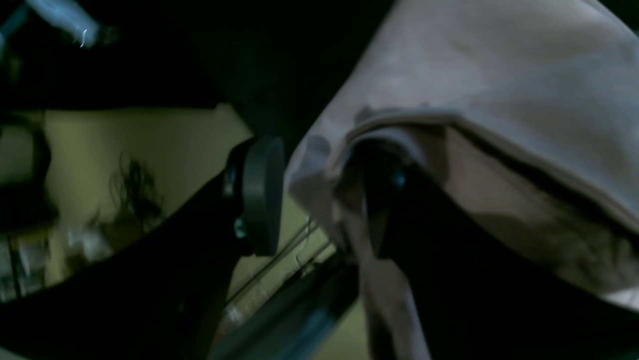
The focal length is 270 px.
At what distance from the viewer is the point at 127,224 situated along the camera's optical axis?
1935mm

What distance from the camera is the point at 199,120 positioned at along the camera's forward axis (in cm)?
129.0

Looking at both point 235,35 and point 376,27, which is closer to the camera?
point 376,27

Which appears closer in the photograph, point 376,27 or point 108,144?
point 376,27

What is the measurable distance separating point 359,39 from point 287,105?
0.072 m

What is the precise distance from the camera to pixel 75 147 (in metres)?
2.207

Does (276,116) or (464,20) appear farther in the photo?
(276,116)

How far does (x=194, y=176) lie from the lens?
141.0 cm

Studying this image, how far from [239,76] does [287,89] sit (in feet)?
0.175

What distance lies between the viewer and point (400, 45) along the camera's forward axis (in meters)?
0.135

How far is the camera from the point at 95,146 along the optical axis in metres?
1.998

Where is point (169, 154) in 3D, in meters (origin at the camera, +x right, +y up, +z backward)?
(-0.828, 0.143, -1.496)

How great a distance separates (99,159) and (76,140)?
1.359 ft

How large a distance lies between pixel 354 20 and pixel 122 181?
221.0cm

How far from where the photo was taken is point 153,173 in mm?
1625

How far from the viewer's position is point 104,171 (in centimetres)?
200.4

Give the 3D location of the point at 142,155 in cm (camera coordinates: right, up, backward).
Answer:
(-107.9, 14.9, -165.2)

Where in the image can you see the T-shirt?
(499, 45)
